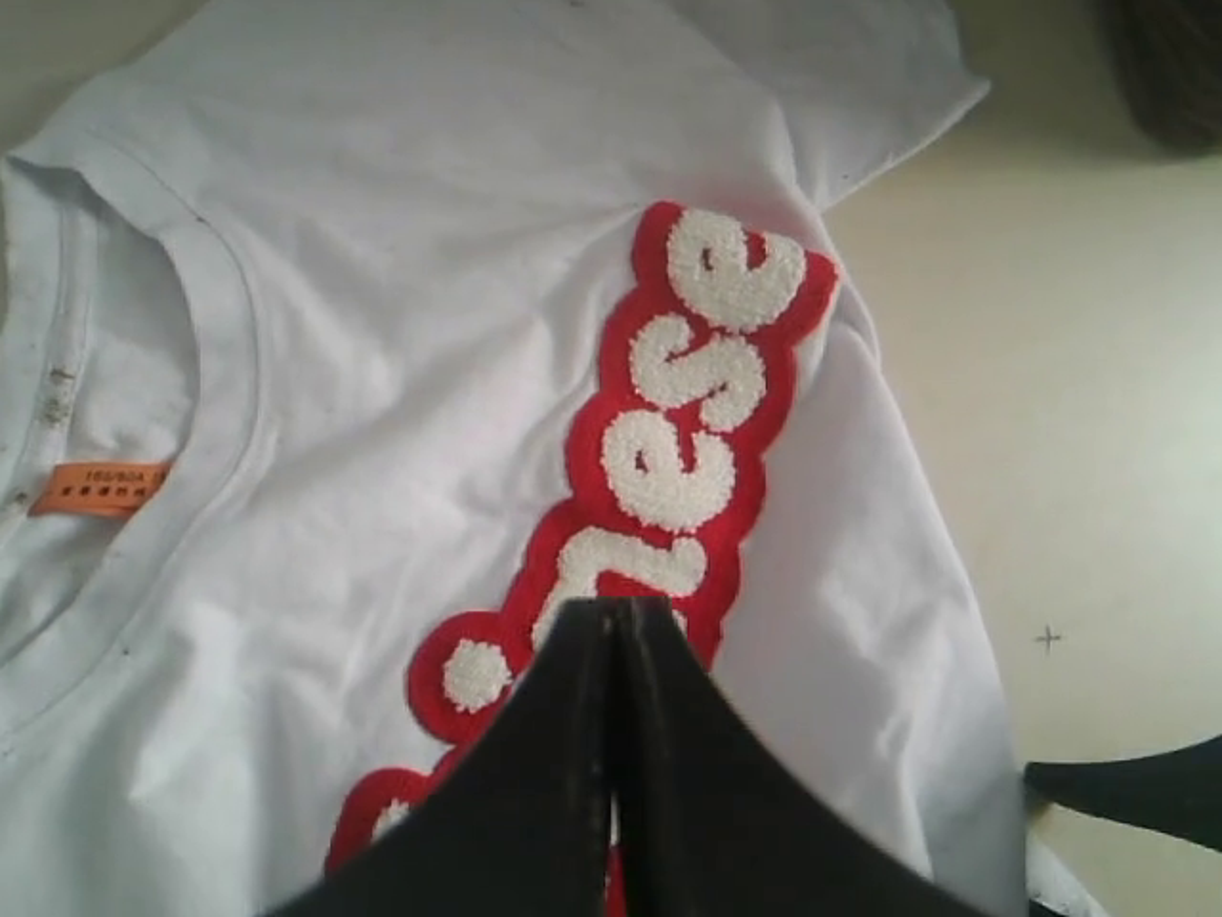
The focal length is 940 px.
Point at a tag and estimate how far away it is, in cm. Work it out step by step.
Pixel: (86, 488)
Edge pixels: (99, 463), (99, 514)
Size in pixels = 514 - 463 = 51 px
Physical size ≈ 1.5 cm
Depth = focal length * physical size / size in pixels = 940 * 1.5 / 51 = 27.6 cm
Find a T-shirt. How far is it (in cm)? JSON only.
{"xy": [464, 297], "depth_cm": 30.6}
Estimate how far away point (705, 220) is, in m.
0.32
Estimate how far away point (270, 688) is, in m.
0.27
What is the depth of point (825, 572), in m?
0.30
